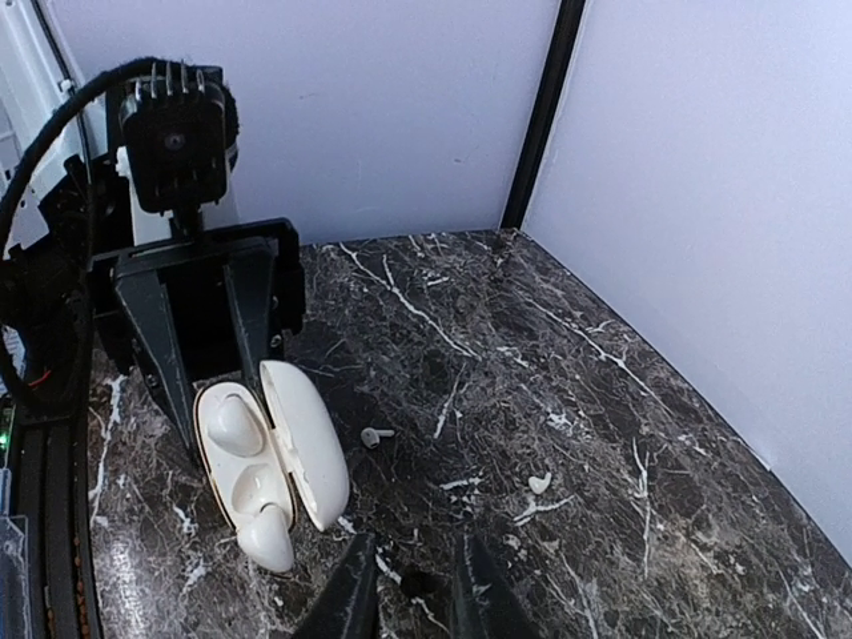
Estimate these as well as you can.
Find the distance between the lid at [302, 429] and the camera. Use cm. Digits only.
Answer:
12.1
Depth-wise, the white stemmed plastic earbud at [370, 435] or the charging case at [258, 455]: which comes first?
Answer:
charging case
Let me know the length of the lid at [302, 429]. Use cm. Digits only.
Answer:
4.9
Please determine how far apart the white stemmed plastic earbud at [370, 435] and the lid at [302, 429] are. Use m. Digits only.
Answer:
0.291
